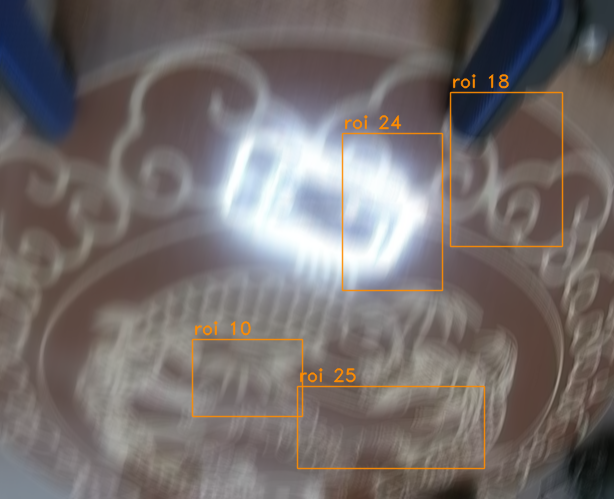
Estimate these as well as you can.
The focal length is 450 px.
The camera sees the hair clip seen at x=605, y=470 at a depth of 23 cm.
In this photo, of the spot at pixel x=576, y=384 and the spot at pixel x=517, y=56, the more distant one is the spot at pixel x=576, y=384.
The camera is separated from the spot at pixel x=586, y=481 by 24 cm.
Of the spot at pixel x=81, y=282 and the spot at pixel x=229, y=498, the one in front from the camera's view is the spot at pixel x=81, y=282.
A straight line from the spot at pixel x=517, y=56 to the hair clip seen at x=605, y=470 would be 29 cm long.
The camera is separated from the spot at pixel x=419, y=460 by 22 cm.
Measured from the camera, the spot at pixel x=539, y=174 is 13 cm away.
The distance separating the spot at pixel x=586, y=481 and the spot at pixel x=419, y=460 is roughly 14 cm.
